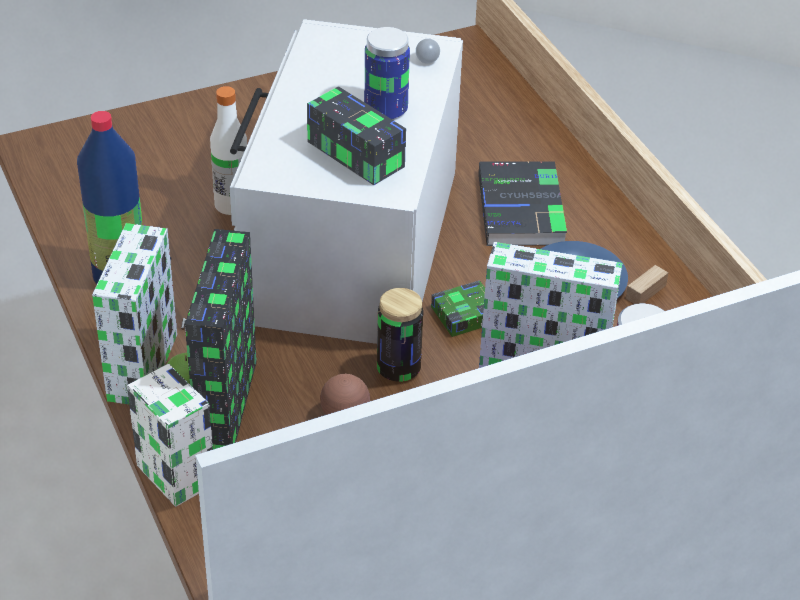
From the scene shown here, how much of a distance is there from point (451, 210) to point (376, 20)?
2240 millimetres

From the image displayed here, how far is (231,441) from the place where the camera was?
2.333 meters

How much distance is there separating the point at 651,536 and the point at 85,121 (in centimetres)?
130.1

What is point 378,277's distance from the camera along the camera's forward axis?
2440 mm

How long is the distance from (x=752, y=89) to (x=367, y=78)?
8.119ft

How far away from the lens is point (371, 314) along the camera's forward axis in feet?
8.181

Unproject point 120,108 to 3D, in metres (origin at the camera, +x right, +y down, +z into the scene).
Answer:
(-0.508, -0.348, 2.970)

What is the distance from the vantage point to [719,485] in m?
2.276

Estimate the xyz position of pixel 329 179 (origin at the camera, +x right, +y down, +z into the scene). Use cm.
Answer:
(-10.3, -17.6, 239.3)

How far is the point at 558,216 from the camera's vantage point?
2.729 metres

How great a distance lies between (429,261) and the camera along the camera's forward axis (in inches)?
103.59

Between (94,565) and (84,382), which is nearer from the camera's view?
(94,565)

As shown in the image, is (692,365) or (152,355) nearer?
(692,365)

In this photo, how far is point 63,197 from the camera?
2.779 m

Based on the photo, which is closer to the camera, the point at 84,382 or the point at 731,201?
the point at 84,382

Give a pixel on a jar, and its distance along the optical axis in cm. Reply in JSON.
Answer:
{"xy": [399, 334], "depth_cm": 240.0}

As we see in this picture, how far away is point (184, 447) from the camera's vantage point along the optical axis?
7.286 feet

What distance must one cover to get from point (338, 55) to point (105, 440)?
4.408ft
